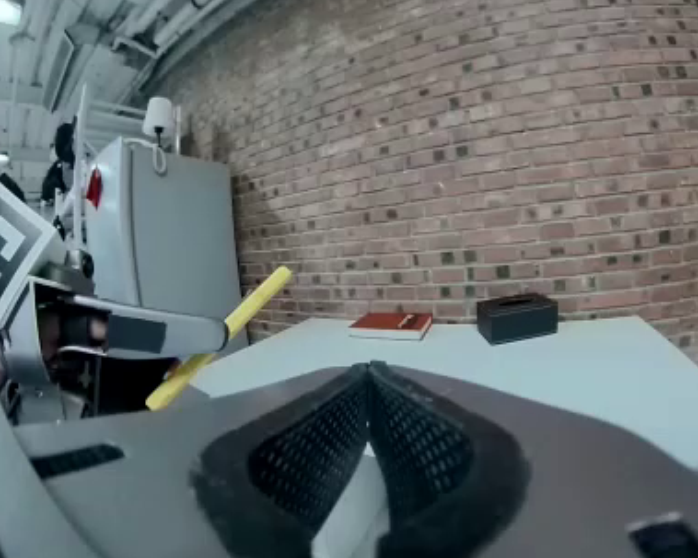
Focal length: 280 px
### In terms of distance from the camera, by what margin does the point at x=209, y=122 exceed the point at x=363, y=105, in millimetres? Digits only.
461

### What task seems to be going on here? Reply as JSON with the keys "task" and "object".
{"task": "a robot arm is holding a long object beside a table", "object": "yellow bar"}

### Measure the spot at x=255, y=304 to the point at x=244, y=207, straight line. Use millimetres. Digits only.
1239

### Which is further into the scene, the table at x=560, y=369 or the spot at x=255, y=304?
table

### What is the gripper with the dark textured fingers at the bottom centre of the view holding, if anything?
Nothing that can be seen

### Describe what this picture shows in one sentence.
A wrist camera looks past dark gripper fingers at a white table with a reddish-brown book and a black box on it, in front of a brick wall, with another robot arm holding a yellow bar on the left.

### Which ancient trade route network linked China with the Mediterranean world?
It was the Silk Road.

